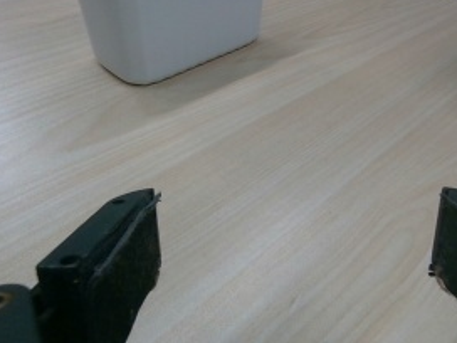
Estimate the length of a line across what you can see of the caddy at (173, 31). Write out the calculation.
Actual span ≈ 14.1 cm
Edge pixels: (88, 31), (257, 31)
Span in the image = 257 − 88 = 169 px
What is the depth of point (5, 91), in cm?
25.7
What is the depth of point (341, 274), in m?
0.186
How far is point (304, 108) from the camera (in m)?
0.282
